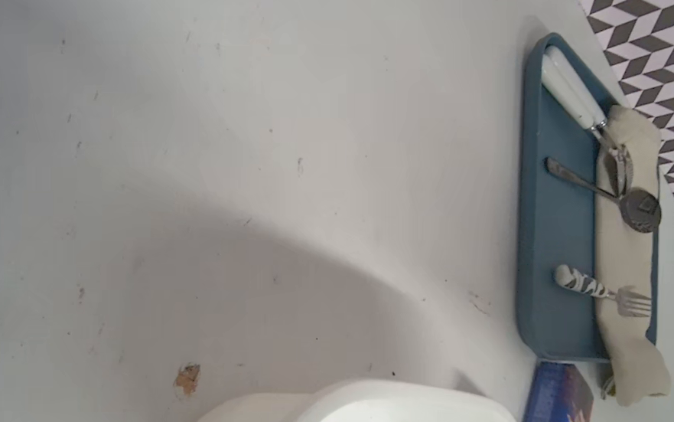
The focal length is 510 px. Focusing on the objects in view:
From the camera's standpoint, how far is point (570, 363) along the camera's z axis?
39.0 cm

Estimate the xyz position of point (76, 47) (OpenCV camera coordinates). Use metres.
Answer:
(-0.078, -0.045, 0.155)

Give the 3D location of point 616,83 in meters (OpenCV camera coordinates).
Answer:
(0.286, -0.119, 0.574)

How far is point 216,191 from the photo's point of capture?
7.35 inches

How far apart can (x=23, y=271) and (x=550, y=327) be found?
1.179 feet

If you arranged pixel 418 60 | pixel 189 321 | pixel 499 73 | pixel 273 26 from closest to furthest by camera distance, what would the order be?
pixel 189 321
pixel 273 26
pixel 418 60
pixel 499 73

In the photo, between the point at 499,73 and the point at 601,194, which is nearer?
the point at 499,73

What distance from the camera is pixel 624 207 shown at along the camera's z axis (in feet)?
1.582

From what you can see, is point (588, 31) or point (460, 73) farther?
point (588, 31)

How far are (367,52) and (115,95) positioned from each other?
0.135m

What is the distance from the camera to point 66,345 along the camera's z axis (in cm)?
14.2

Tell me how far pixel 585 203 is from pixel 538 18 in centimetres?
14.3

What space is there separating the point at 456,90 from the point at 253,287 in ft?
0.617

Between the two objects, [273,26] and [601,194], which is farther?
[601,194]

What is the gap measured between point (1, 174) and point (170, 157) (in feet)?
0.172

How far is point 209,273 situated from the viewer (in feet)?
0.593

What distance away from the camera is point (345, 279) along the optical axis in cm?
23.5

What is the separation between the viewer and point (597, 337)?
452 millimetres

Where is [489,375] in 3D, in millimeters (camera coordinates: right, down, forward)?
(98, 102, 333)

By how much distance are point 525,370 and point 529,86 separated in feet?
0.622

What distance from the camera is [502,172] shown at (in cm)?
36.3

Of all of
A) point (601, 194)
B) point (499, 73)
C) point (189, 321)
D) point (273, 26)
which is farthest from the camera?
point (601, 194)

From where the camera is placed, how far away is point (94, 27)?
16.0 cm
